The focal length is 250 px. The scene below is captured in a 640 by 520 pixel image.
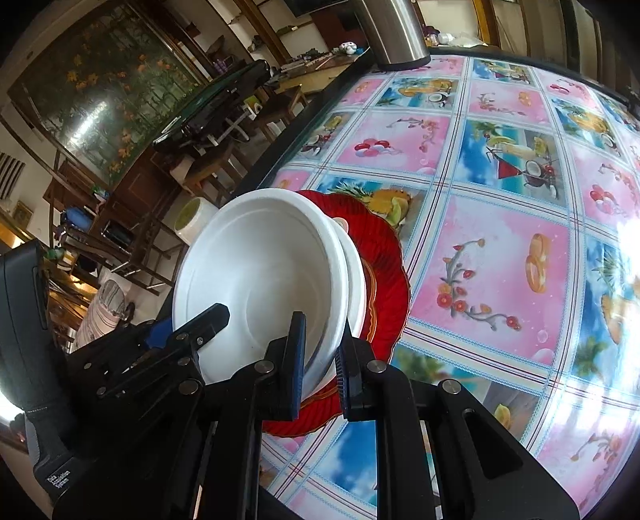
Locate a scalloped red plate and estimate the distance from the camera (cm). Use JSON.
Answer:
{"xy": [383, 288], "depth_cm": 15.6}

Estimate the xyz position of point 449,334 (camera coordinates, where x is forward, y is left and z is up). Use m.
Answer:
(0.156, -0.096, -0.053)

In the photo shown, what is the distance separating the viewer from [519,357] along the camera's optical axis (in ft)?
0.398

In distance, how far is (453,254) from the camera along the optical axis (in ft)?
0.595

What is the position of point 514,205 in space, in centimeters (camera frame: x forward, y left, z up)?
(16.9, -18.1, 5.2)

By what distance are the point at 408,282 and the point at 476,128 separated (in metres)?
0.246

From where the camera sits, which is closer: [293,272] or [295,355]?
[295,355]

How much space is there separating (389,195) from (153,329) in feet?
0.794

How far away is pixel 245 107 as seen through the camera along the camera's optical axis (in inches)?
66.86

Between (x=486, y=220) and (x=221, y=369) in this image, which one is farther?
(x=486, y=220)

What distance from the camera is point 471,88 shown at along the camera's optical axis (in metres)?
0.266

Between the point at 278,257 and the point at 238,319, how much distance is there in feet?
0.184

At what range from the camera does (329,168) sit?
0.966 feet

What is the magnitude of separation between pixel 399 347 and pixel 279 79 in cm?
199.1

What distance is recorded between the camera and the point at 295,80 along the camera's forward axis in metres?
1.997

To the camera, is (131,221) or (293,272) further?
(131,221)

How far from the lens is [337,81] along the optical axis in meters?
0.446

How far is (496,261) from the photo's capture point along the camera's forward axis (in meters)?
0.161
